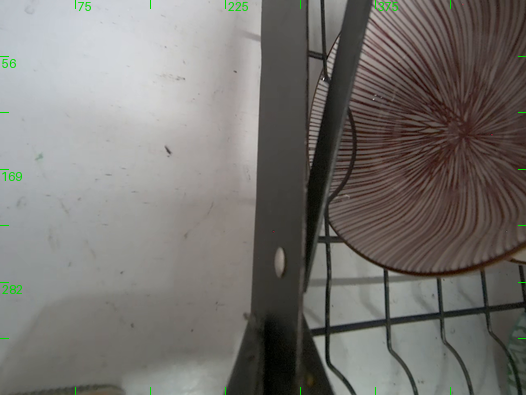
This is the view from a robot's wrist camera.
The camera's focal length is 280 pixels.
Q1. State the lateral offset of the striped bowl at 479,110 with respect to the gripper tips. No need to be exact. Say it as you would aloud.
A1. Right nine centimetres.

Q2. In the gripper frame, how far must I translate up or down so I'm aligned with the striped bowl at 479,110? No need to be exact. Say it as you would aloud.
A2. Up six centimetres.

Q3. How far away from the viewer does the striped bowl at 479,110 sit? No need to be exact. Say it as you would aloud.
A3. Eleven centimetres.

